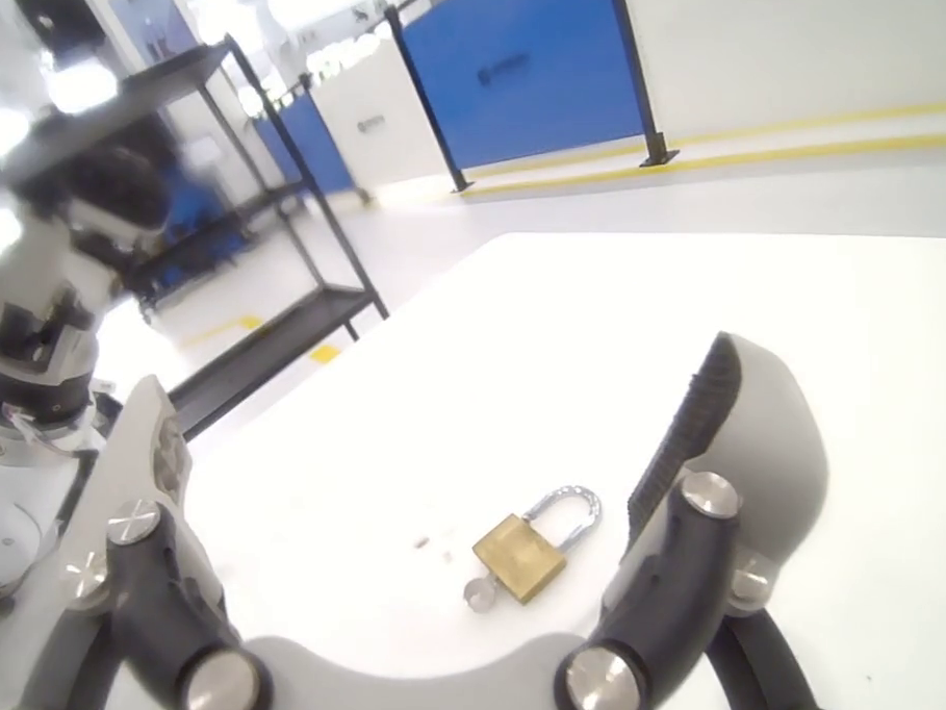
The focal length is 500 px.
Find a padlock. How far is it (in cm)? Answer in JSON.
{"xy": [519, 556], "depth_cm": 27.8}
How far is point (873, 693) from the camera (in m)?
0.17
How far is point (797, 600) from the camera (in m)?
0.21
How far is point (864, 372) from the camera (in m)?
0.28
